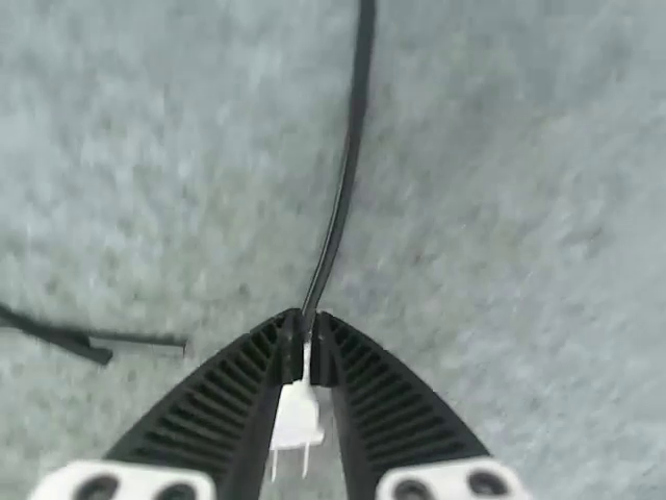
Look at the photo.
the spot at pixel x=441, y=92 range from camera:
17.1 cm
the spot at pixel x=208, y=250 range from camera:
17.4 cm
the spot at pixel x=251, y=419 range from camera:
8.9 cm
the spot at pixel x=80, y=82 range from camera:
15.9 cm
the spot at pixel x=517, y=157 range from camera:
17.8 cm
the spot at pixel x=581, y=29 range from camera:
17.2 cm
